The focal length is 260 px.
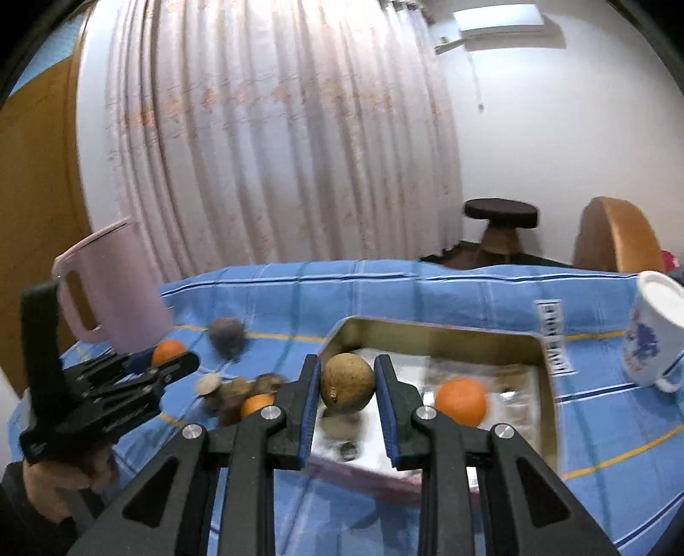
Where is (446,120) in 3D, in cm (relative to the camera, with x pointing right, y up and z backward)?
(87.5, 149.5, -177.3)

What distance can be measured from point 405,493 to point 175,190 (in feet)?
3.61

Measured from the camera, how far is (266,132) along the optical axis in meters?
1.00

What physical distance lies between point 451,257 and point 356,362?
2.28 m

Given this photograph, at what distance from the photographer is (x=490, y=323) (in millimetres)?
249

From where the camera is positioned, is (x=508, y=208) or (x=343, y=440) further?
(x=508, y=208)

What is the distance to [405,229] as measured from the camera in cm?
177.8

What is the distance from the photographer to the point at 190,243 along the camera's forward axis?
907mm

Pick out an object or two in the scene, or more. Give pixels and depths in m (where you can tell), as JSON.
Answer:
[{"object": "brown round fruit", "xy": [346, 382], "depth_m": 0.105}, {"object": "white mug", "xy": [654, 334]}, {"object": "metal tin", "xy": [431, 336], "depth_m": 0.241}]

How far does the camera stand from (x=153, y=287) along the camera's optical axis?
372 mm

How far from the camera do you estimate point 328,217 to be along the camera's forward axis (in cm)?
134.5

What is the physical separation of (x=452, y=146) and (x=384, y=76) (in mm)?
935

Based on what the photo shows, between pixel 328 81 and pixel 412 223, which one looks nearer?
pixel 328 81

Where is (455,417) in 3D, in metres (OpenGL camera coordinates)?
(0.079, -0.087, -0.160)

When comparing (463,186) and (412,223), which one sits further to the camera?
(463,186)

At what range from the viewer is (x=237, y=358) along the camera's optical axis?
0.992 feet

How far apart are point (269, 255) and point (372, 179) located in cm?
75.2

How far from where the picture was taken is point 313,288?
1.100ft
